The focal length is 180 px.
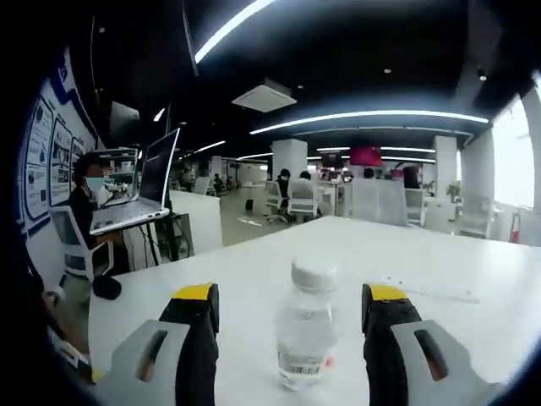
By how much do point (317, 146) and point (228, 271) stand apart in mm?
4937

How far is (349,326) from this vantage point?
0.238m

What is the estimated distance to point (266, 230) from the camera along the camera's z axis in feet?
10.240

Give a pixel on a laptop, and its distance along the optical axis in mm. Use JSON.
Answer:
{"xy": [142, 195], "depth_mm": 531}

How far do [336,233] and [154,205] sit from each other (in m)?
0.698

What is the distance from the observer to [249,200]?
4.658 m

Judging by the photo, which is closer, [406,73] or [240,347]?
[240,347]

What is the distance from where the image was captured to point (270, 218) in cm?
378.1

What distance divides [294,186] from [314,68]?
6.889ft

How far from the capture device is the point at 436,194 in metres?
3.712

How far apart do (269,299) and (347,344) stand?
17.6 cm

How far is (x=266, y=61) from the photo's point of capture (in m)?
2.032

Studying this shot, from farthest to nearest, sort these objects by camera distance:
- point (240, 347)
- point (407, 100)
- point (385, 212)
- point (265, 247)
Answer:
point (407, 100), point (385, 212), point (265, 247), point (240, 347)

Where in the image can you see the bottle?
(306, 325)

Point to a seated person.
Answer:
(84, 199)

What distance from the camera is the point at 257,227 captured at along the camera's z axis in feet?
10.614

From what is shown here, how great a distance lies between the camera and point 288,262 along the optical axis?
486 mm

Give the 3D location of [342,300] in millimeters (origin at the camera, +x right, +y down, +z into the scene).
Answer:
(108, 190, 312)

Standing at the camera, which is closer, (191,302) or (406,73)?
(191,302)

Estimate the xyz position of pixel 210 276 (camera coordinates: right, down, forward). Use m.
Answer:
(-0.191, 0.172, 0.385)
